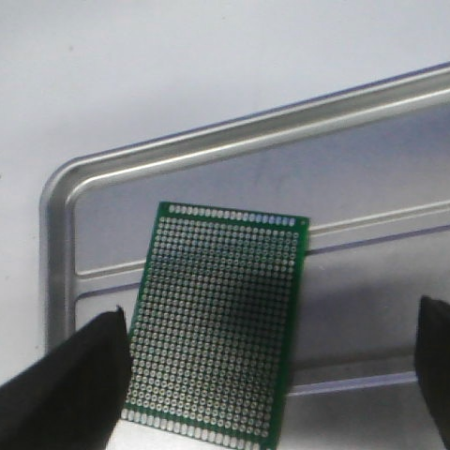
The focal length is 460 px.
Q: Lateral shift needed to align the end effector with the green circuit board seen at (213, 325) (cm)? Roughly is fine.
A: left 2
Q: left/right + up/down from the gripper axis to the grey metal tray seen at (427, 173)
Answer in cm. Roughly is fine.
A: right 6, then up 3
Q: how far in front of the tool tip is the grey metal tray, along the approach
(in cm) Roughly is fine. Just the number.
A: 6
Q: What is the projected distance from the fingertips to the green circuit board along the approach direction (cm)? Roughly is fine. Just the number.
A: 4
